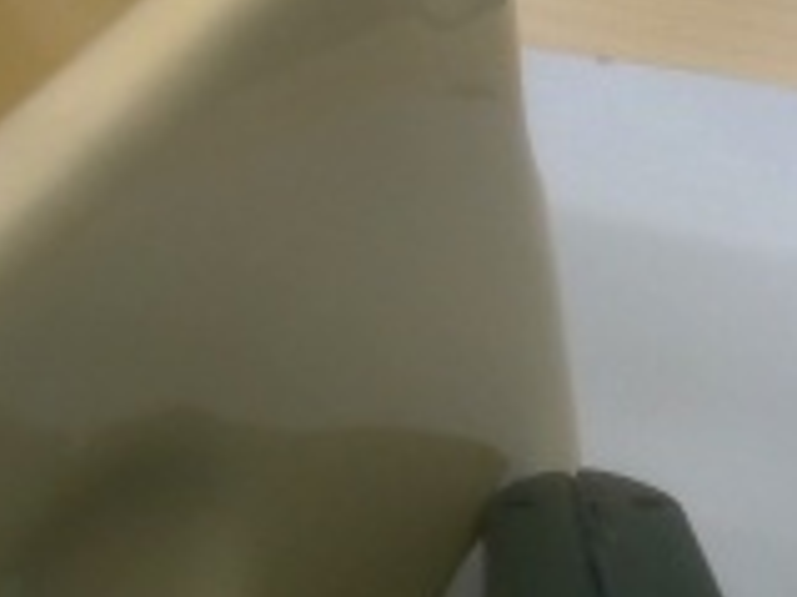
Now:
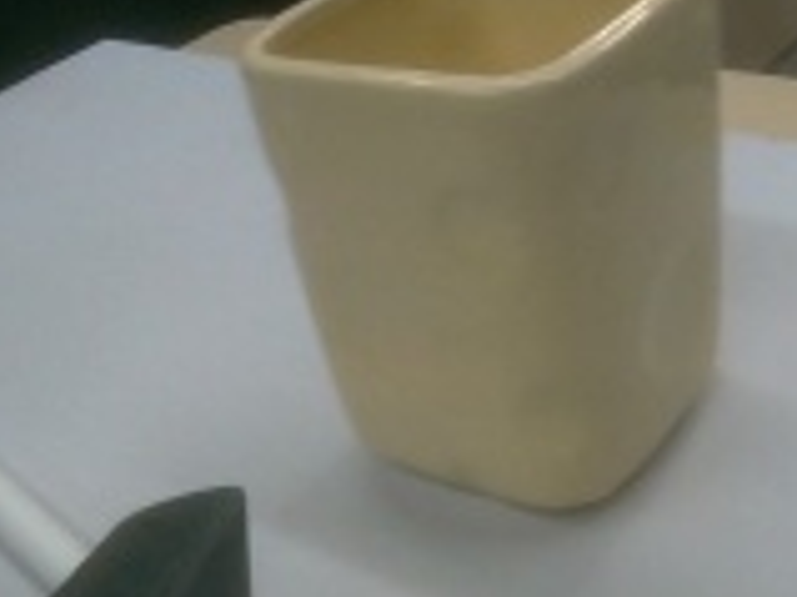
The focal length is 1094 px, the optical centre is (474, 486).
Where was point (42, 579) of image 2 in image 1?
out of view
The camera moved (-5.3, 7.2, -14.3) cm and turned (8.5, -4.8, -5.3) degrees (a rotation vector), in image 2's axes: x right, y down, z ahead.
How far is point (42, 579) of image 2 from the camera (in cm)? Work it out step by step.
Same point in image 1: out of view, so can't triangulate
Depth by eye ~ 27.5 cm
